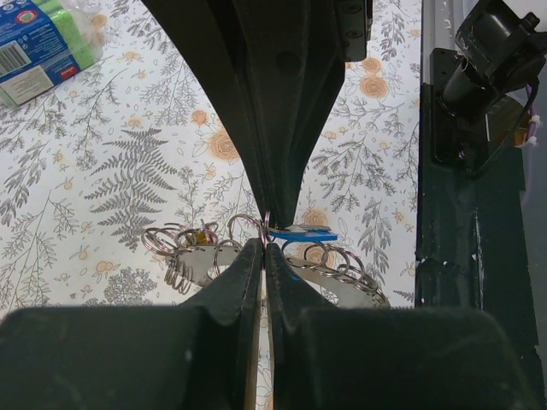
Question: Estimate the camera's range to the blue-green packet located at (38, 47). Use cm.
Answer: 38.7 cm

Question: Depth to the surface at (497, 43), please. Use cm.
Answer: 32.9 cm

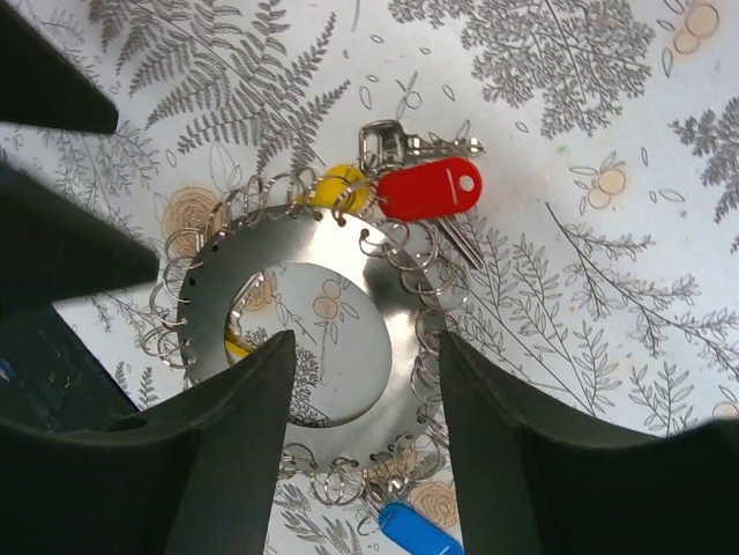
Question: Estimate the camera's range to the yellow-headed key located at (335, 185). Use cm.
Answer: 20.6 cm

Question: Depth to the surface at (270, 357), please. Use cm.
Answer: 11.4 cm

